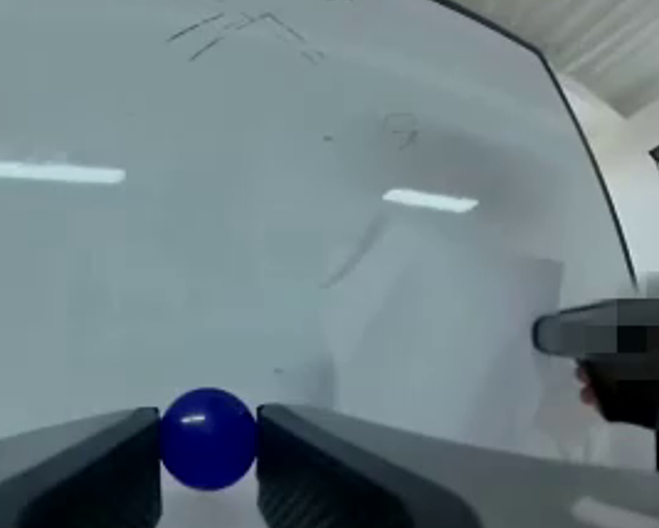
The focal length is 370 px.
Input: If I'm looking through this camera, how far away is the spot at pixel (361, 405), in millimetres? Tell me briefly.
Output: I'd estimate 225 millimeters.
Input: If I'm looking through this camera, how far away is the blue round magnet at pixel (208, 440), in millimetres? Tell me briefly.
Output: I'd estimate 92 millimeters.
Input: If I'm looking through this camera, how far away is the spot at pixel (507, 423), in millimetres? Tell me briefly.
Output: I'd estimate 292 millimeters.
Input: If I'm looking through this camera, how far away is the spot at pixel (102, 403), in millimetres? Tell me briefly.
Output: I'd estimate 149 millimeters.
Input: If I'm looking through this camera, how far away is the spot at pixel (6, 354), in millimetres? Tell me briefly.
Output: I'd estimate 128 millimeters.
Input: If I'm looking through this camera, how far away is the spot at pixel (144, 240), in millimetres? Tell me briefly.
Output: I'd estimate 178 millimeters.
